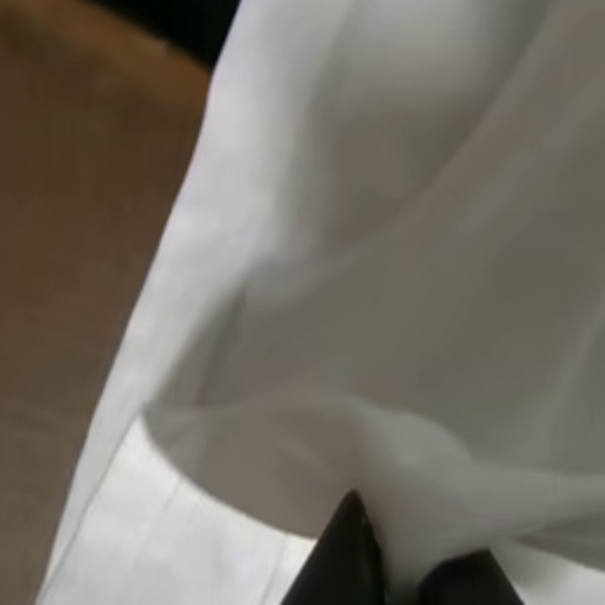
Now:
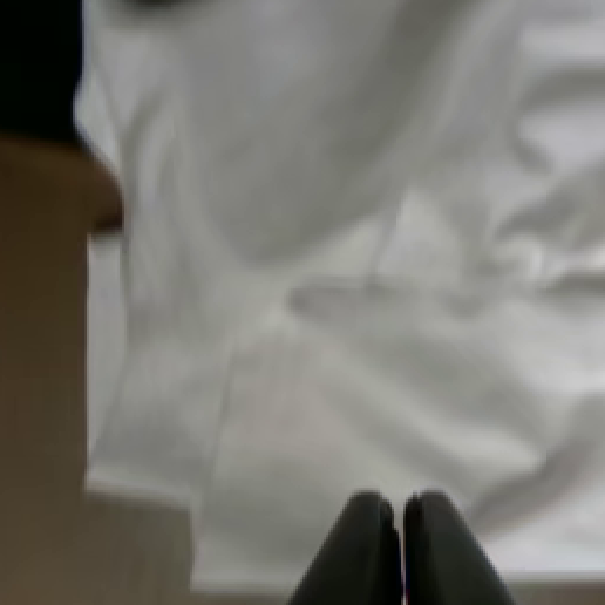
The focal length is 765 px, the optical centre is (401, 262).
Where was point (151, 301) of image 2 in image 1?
[197, 306]
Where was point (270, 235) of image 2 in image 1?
[426, 241]
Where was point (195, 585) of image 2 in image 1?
out of view
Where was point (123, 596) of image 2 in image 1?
out of view
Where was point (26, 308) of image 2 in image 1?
out of view
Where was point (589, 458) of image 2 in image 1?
out of view
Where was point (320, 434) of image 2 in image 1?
out of view
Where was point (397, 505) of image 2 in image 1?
out of view
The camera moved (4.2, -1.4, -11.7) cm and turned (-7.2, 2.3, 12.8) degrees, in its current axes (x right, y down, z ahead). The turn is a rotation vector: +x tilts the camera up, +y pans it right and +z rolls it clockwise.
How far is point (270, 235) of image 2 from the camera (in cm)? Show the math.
Same point in image 1: (426, 241)
Lens distortion: small
Without the rotation = (426, 241) rotated by (7.2, -2.3, -12.8) degrees = (379, 143)
Parallax in x = 379 − 270 = 109 px
Pixels from centre = 379 − 401 = -22 px
Depth = (focal length × move right − pixels from centre × move ahead) / parallax = (765 × 4.2 − (-22) × (-11.7)) / 109 = (3213 − 257.4) / 109 = 2955.6 / 109 = 27.1 cm
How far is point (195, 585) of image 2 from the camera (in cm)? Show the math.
Same point in image 1: out of view, so can't triangulate
Depth ≈ 29.3 cm
